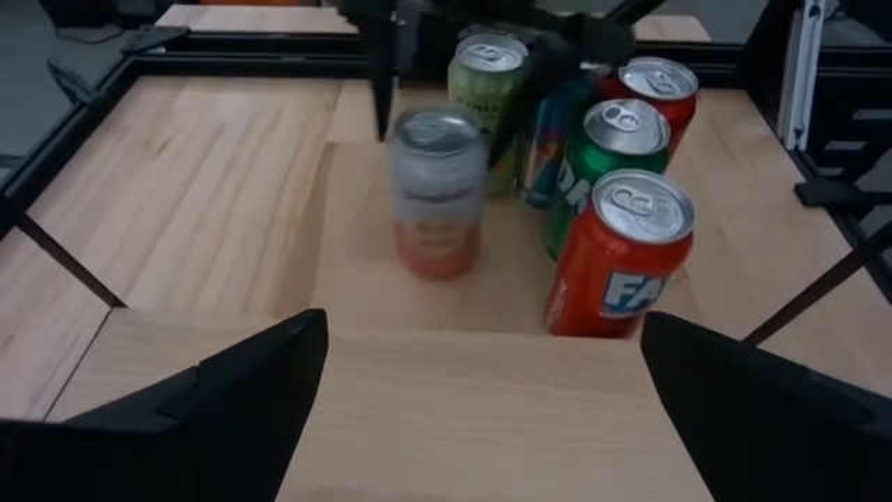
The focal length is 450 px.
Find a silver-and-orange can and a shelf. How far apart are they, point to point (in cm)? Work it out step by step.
Silver-and-orange can: pixel (438, 195), depth: about 28.9 cm
Shelf: pixel (488, 405), depth: about 25.3 cm
Offset in the image plane: about 12.5 cm
Depth offset = 28.9 - 25.3 = 3.6 cm
Straight-line distance = sqrt(offset in the image plane^2 + depth offset^2) = sqrt(12.5^2 + 3.6^2) = 13.0 cm
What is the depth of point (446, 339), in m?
0.278
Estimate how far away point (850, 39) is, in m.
0.559
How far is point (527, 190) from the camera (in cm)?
39.5
